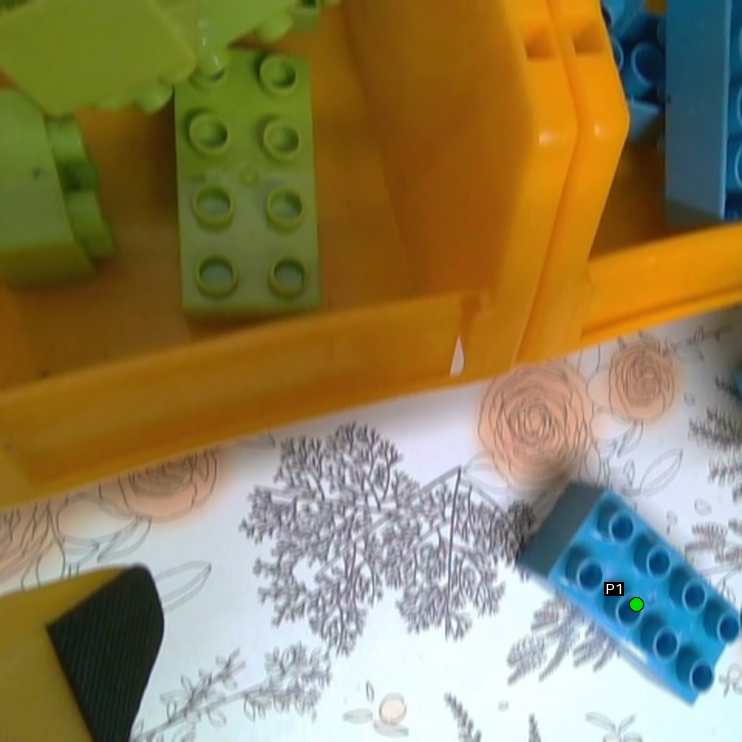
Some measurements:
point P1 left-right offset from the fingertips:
5 centimeters to the right
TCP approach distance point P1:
5 centimeters
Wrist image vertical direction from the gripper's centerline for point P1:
down
